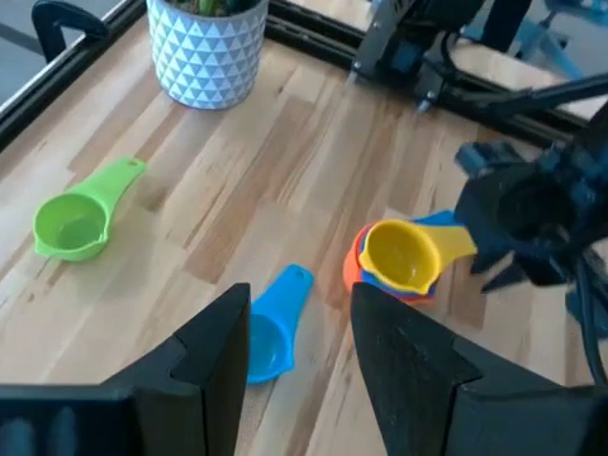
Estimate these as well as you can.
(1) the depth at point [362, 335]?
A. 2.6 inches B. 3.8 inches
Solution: B. 3.8 inches
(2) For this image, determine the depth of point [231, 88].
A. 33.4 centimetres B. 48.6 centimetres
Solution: B. 48.6 centimetres
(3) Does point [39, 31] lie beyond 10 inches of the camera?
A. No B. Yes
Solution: B. Yes
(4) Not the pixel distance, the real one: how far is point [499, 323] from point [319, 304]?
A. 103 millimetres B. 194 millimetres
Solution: B. 194 millimetres
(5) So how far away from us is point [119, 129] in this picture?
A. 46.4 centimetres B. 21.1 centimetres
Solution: A. 46.4 centimetres
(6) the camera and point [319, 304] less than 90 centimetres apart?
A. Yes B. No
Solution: A. Yes
